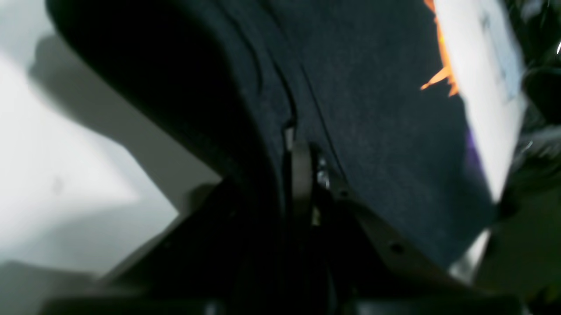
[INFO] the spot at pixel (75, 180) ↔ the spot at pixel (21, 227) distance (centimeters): 1.7
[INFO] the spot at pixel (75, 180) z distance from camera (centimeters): 7.1
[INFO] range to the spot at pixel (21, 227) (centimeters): 6.4
